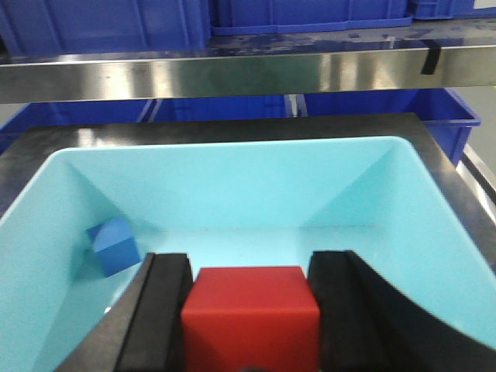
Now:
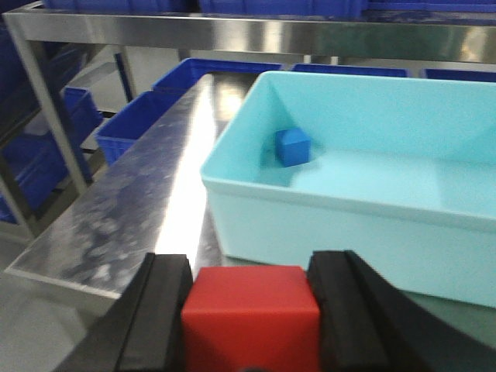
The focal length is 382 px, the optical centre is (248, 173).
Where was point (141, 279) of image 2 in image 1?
on the gripper
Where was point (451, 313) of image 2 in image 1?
out of view
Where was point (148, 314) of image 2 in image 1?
on the gripper
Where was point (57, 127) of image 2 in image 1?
out of view
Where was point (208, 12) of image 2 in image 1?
[16, 55]
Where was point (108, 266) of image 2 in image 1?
out of view
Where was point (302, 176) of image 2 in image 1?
hidden
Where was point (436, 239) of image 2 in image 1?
out of view
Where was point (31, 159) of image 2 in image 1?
out of view
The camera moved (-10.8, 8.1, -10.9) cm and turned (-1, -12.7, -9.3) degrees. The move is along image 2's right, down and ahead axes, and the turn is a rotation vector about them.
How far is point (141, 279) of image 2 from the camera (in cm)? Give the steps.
In image 1: it moves with the camera, so can't triangulate
Depth by eye ≈ 9.8 cm
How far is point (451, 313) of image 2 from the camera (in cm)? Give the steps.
In image 1: out of view, so can't triangulate
Depth by eye ≈ 31.1 cm
